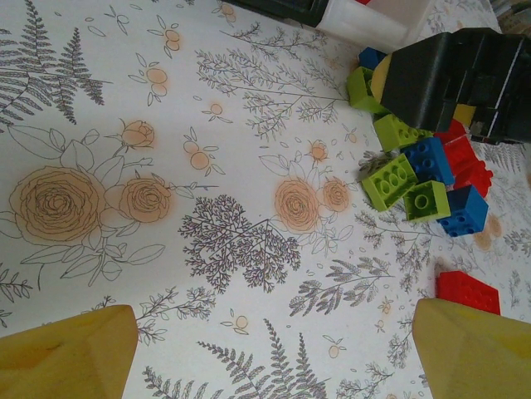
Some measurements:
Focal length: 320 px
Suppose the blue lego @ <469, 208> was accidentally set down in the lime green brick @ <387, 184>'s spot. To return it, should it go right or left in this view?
Right
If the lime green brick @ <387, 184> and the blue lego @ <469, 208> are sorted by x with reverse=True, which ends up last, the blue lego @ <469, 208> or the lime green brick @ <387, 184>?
The lime green brick
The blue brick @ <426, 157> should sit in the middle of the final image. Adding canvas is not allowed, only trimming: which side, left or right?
Left
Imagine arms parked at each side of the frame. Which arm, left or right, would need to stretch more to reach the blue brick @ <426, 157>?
Left
